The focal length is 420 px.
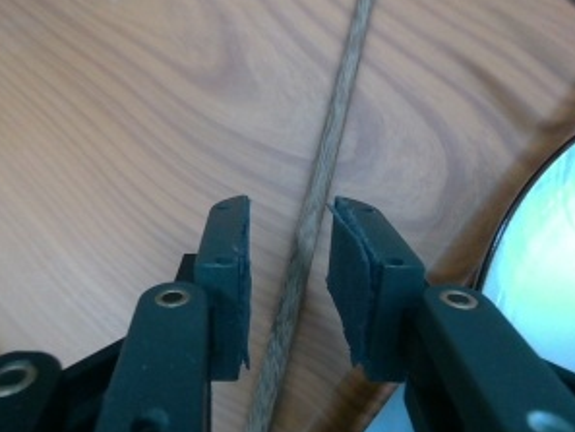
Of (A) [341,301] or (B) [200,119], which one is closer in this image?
(A) [341,301]

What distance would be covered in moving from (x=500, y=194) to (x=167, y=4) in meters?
0.135

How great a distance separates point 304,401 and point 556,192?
0.290 ft

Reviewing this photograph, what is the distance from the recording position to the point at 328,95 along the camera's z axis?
146 mm

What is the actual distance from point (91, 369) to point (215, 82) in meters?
0.109

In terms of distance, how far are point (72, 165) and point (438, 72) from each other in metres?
0.129

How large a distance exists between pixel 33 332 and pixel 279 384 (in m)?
0.074

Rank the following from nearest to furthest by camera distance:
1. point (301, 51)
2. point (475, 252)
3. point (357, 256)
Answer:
point (357, 256)
point (475, 252)
point (301, 51)

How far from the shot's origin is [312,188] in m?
0.135

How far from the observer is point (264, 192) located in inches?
5.31

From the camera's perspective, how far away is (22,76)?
0.474 feet

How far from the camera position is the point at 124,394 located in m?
0.049

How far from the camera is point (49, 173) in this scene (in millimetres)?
134

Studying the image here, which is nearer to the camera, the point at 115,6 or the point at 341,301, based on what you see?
the point at 341,301

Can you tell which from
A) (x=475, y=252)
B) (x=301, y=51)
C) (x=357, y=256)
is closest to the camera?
(x=357, y=256)

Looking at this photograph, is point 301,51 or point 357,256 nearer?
point 357,256

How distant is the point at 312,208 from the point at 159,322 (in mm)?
78

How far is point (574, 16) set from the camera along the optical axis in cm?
15.9

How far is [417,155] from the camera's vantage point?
14.0 centimetres

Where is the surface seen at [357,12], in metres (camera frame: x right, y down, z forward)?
(0.025, -0.075, 0.157)

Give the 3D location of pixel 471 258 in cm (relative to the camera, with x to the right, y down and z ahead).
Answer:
(5.5, 1.3, 13.0)

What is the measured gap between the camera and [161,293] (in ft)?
0.225

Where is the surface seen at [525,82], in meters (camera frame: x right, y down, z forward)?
(0.081, -0.046, 0.150)
